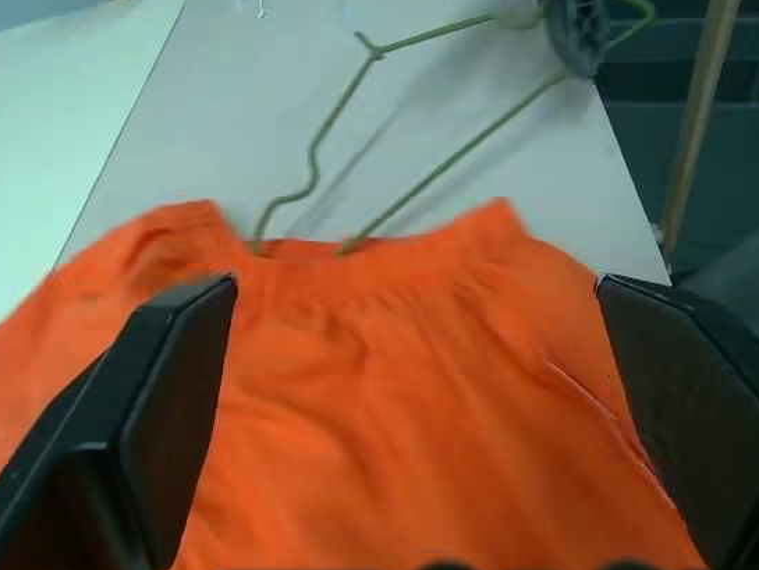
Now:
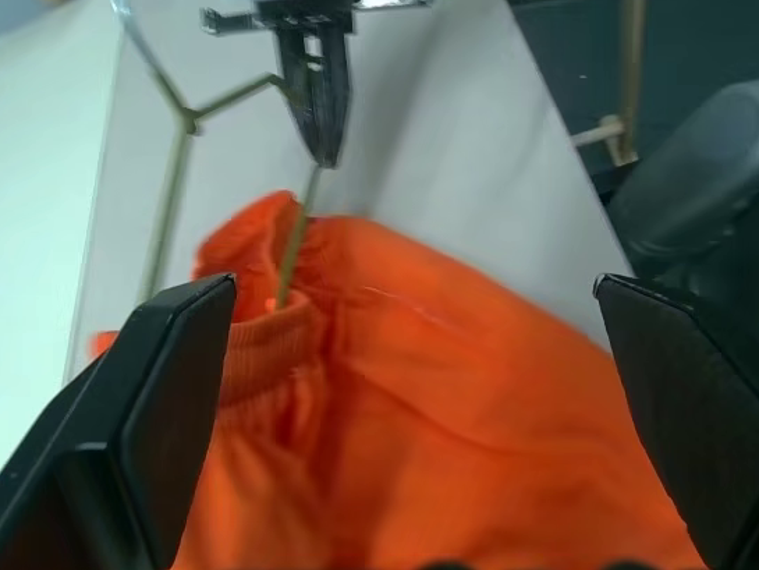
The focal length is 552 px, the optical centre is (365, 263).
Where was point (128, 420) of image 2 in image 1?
on the gripper
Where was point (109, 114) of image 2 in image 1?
[131, 105]
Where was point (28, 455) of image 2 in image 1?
on the gripper
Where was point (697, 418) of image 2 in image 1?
on the gripper
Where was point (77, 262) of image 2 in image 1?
[49, 246]
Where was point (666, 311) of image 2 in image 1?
on the gripper
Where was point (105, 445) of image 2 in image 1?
on the gripper
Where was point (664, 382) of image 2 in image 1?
on the gripper
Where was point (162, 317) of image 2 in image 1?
on the gripper
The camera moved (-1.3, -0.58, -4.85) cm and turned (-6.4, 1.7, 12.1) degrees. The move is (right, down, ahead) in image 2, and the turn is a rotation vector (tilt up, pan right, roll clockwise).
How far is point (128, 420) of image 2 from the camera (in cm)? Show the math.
Match in image 1: it moves with the camera, so can't triangulate
Estimated depth ≈ 6.2 cm
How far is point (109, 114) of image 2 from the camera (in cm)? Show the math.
Match in image 1: (131, 105)
Lens distortion: small
Without the rotation = (131, 105) rotated by (6.4, -1.7, -12.1) degrees = (67, 91)
Parallax in x = 67 − 109 = -42 px
Pixels from centre = 67 − 365 = -298 px
Depth = (focal length × move right − pixels from centre × move ahead) ÷ parallax = (552 × (-1.3) − (-298) × (-4.85)) ÷ (-42) = (-717.6 − 1445.3) ÷ (-42) = -2162.9 ÷ (-42) = 51.5 cm
